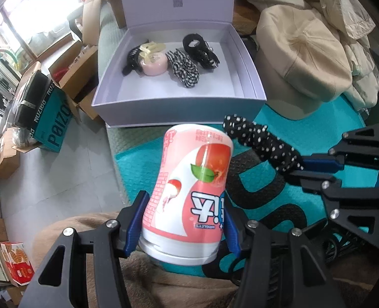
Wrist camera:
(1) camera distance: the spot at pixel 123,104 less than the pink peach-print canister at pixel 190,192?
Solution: No
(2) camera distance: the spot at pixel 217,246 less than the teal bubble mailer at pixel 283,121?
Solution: Yes
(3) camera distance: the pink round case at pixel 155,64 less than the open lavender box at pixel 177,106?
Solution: No
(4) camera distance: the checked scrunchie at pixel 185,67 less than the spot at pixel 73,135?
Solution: Yes
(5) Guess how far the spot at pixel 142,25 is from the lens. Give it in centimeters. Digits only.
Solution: 22.7
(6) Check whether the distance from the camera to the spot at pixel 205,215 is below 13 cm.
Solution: Yes
